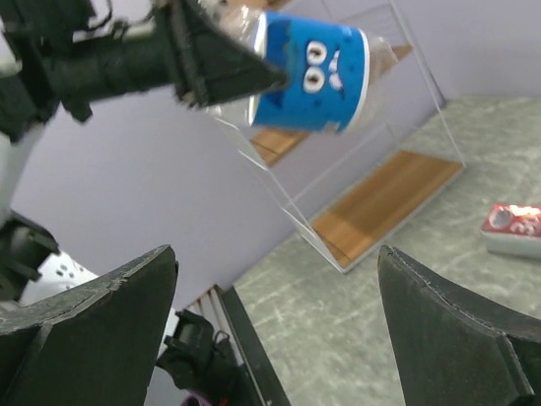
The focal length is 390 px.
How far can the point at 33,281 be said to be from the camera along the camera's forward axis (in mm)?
449

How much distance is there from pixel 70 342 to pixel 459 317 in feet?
0.262

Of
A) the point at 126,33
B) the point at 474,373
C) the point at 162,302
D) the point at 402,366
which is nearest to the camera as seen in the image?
the point at 474,373

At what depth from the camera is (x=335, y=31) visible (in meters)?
0.373

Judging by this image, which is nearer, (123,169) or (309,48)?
(309,48)

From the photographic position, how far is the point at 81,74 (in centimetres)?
34.2

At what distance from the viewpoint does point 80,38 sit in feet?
1.111

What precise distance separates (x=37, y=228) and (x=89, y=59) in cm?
24.7

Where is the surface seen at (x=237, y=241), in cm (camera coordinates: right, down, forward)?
(-7.3, 8.8, 88.3)

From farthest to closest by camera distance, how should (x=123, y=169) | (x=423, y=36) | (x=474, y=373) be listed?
(x=423, y=36) > (x=123, y=169) > (x=474, y=373)

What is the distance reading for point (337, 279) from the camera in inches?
26.61

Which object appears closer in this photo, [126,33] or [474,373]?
[474,373]

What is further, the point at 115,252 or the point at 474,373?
the point at 115,252

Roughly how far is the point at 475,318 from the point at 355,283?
58.5 cm

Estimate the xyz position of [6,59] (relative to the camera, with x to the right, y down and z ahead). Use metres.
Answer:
(-0.230, -0.125, 0.346)

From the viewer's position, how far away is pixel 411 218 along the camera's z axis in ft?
2.235

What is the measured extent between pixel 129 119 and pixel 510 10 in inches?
28.58

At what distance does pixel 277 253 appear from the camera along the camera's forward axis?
861mm

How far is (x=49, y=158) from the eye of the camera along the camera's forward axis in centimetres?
72.7

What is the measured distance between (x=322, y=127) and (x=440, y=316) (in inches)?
12.90

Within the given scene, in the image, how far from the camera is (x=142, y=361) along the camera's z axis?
117mm

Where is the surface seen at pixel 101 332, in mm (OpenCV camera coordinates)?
(-40, 31, 93)

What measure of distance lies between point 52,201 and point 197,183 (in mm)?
273
